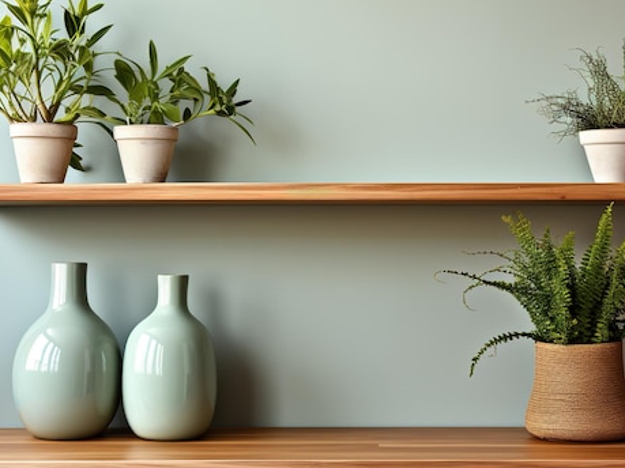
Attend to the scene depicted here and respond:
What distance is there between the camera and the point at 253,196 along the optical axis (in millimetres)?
1848

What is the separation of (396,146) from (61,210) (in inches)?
28.1

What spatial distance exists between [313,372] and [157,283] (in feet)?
1.23

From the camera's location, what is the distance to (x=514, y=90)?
2027mm

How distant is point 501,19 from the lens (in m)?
2.03

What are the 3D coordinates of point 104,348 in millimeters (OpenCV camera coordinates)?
(-406, 224, 1906)

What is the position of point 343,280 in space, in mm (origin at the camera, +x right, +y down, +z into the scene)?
(66, 98, 2037)

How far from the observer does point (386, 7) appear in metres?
2.03

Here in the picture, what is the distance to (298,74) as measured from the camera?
2.04m

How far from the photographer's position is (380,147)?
6.66ft

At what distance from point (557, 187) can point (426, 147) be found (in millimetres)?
307

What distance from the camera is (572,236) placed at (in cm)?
179

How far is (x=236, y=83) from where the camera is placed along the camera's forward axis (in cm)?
196

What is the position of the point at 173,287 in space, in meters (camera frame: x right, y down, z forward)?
(-0.27, 0.11, 1.91)

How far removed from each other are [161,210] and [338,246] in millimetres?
380

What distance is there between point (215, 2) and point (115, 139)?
1.20ft

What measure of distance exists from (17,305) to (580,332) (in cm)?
115

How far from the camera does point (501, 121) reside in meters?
2.03
